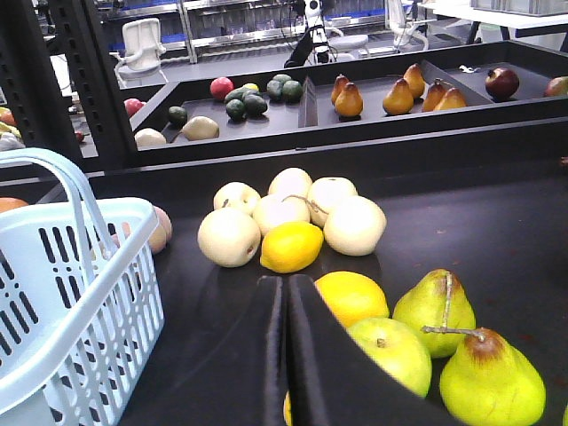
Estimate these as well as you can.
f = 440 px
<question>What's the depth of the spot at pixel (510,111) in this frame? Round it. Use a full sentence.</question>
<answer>The spot at pixel (510,111) sits 0.87 m from the camera.</answer>
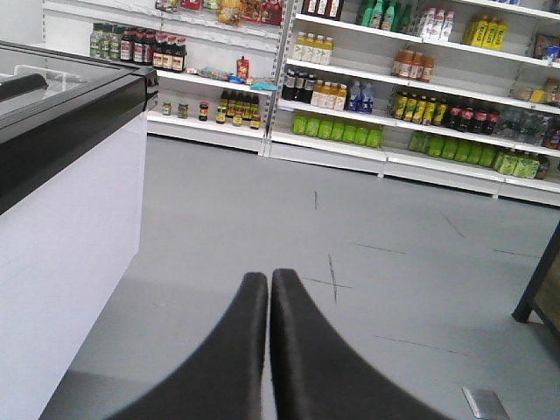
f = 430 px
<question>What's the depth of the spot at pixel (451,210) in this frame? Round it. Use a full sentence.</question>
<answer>The spot at pixel (451,210) sits 2.89 m from the camera.</answer>
